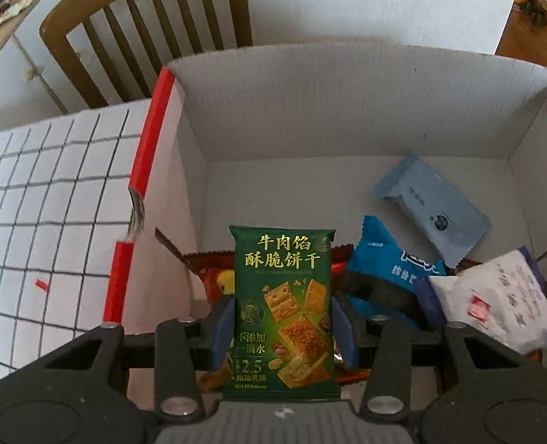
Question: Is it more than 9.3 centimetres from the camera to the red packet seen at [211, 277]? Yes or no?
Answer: Yes.

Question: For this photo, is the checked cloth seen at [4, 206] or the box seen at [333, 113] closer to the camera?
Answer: The box.

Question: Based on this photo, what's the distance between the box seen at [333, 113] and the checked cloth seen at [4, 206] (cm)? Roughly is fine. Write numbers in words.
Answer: Thirty-five centimetres.

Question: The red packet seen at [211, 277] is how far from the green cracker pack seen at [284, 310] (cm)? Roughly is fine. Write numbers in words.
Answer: Eight centimetres.

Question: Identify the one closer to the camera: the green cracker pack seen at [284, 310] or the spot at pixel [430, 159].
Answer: The green cracker pack seen at [284, 310].

